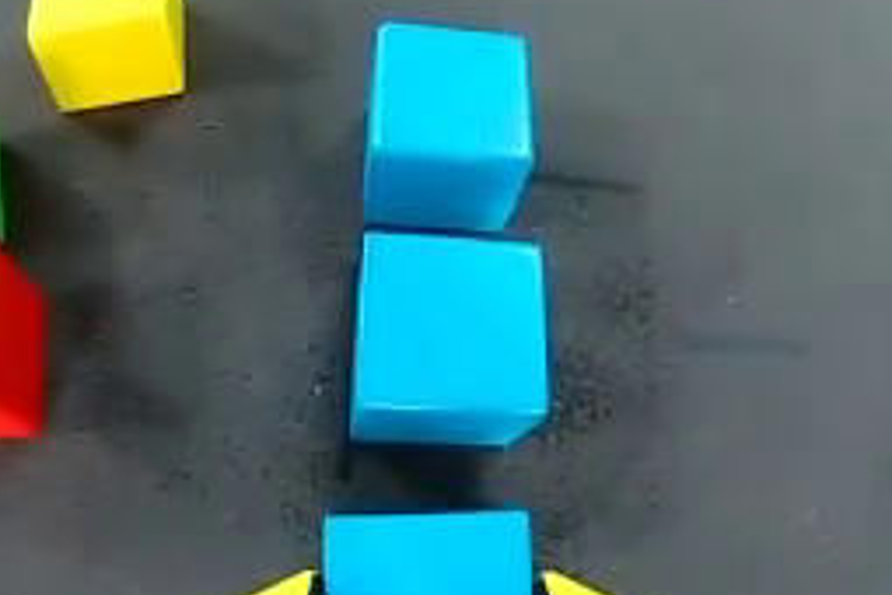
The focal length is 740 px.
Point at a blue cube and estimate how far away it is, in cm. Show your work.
Pixel: (452, 92)
Opposite edges: (368, 123), (532, 133)
Span in the image = √((532 − 368)² + (133 − 123)²) = 164 px
Physical span ≈ 3.0 cm
Distance = focal length × physical span / span in the image = 740 × 3.0 / 164 = 13.5 cm
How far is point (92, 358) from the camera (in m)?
0.133
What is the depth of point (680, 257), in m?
0.160
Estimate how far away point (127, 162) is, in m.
0.148
